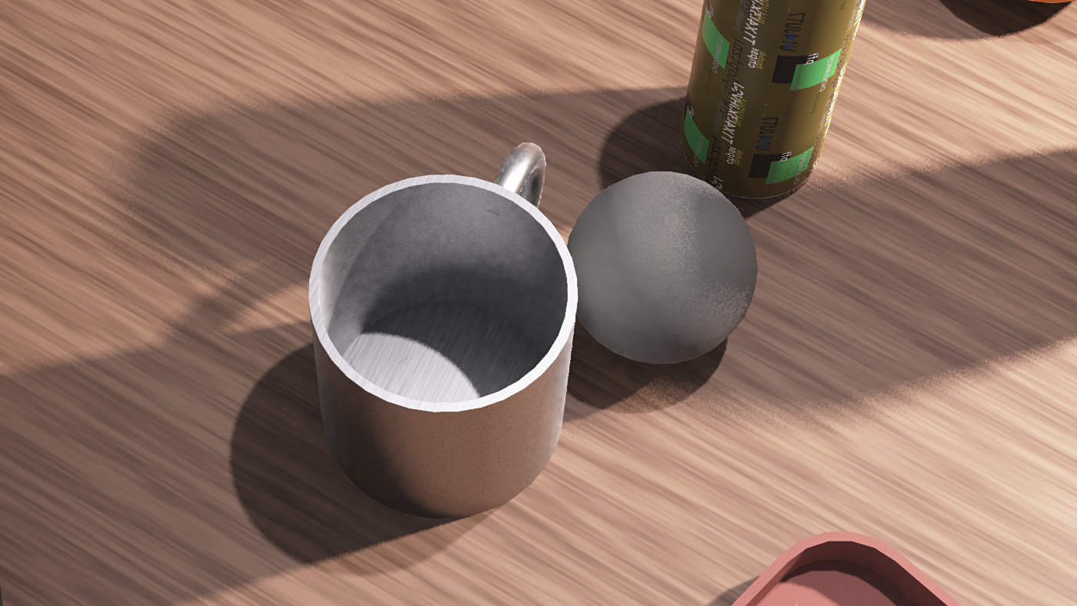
Who is nearer to the camera, the spot at pixel <895, 212> or the spot at pixel <438, 406>? Reply in plain English.
=> Going with the spot at pixel <438, 406>.
How far from the ball at pixel <662, 268> is the mug at pixel <445, 334>? Report lengths in cm. A rough figure will do. Reply in plain English.
=> It's about 9 centimetres.
Estimate how far from the lens the mug at pixel <445, 334> is. Report lengths in cm. A rough figure will do. Reply in plain English.
=> Looks like 78 centimetres.
What's the depth to the spot at pixel <614, 288>? Report lengths in cm. A rough figure will do. Reply in plain English.
=> About 73 centimetres.
Give me the depth of the spot at pixel <480, 482>. Report lengths in cm. A rough figure will do. Reply in plain English.
=> 73 centimetres or so.
Camera distance of the ball at pixel <662, 268>? Report lengths in cm. A rough figure will do. Reply in plain English.
=> About 72 centimetres from the camera.
What's the z-distance of the spot at pixel <224, 101> from the camera? Report lengths in cm. A rough figure will do. Reply in plain English.
=> About 82 centimetres from the camera.
